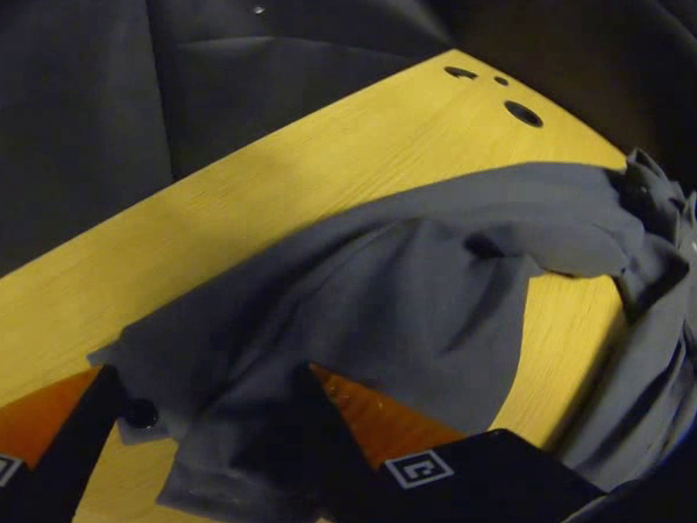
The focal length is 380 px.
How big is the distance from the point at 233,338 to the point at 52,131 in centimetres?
48.5

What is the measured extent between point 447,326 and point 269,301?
90 millimetres

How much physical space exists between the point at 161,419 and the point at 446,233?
180mm

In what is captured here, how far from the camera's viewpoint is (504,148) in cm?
31.0

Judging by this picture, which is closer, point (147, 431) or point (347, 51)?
point (147, 431)

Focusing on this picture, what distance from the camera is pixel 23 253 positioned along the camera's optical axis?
1.513ft

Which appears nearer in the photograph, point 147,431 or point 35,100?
point 147,431

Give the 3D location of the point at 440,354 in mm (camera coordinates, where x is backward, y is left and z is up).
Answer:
(-174, -47, -50)

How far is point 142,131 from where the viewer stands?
0.481 metres

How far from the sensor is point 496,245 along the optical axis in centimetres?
21.7

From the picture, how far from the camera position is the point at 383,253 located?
0.195 meters

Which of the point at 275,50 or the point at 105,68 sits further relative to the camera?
the point at 275,50

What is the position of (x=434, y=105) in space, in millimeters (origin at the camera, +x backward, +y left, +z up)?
(-326, -94, 160)

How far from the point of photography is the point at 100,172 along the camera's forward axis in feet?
1.569

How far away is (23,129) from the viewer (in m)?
0.334

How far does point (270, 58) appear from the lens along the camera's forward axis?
49.7 centimetres

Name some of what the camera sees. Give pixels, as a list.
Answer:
- sleeve cuff (222, 398)

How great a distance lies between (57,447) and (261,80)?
1.952 ft
